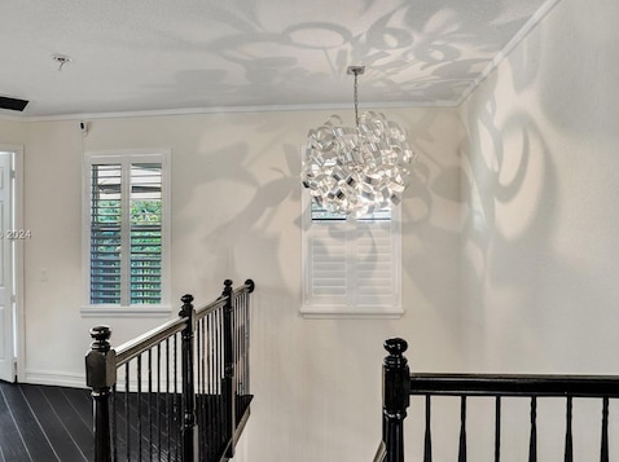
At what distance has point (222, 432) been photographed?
2.92 m

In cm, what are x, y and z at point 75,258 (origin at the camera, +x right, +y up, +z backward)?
(-240, -28, -418)

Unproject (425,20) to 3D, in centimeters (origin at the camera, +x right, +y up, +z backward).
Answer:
(67, 123, -255)

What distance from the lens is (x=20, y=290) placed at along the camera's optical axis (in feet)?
13.5

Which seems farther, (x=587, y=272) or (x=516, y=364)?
(x=516, y=364)

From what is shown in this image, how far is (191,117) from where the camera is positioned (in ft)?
13.7

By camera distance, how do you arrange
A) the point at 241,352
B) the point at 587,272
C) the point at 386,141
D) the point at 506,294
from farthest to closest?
the point at 241,352 > the point at 506,294 > the point at 386,141 > the point at 587,272

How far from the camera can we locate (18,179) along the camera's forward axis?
4141 mm

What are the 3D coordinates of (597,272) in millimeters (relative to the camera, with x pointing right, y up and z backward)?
(1296, -188, -2015)

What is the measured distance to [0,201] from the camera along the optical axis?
4162mm

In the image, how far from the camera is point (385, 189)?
8.71 feet

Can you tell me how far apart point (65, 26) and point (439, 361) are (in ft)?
13.0

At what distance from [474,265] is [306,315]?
1559 mm

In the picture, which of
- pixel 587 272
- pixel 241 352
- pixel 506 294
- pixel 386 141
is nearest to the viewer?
pixel 587 272

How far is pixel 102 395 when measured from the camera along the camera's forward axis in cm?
134

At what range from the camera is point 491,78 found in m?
3.27

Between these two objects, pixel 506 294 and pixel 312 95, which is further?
pixel 312 95

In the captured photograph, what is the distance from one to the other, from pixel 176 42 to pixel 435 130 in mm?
2485

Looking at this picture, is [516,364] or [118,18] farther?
[516,364]

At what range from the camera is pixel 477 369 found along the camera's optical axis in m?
3.62

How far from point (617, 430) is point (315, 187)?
1.91 meters

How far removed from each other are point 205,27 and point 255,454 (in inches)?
148

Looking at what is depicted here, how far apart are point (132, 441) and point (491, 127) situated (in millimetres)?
3544
